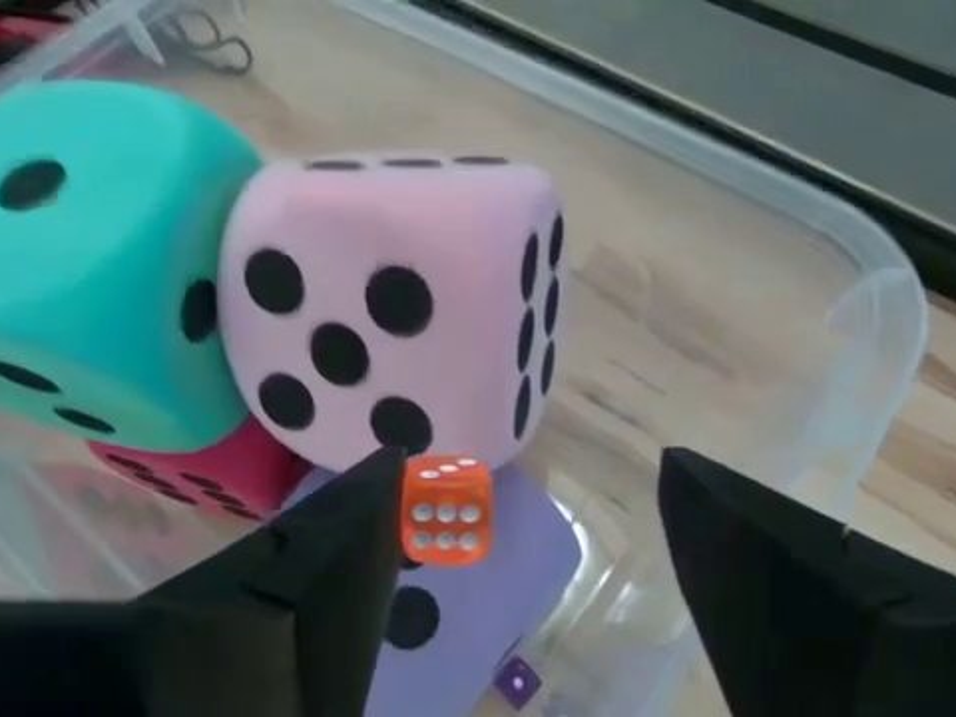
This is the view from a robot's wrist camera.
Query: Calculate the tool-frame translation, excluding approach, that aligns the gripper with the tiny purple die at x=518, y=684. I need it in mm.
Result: right 6 and down 142
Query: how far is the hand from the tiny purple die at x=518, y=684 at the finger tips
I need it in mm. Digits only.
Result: 167
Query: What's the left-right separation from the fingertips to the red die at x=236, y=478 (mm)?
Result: left 91
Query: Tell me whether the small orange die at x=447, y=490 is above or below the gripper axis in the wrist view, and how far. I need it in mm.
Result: down 2
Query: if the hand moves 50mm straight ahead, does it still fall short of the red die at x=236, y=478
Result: yep
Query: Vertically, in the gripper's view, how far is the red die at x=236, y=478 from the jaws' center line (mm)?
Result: down 59
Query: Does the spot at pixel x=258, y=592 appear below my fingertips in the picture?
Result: yep
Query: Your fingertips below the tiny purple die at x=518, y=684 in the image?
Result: nope
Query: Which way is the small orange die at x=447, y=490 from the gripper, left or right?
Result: left
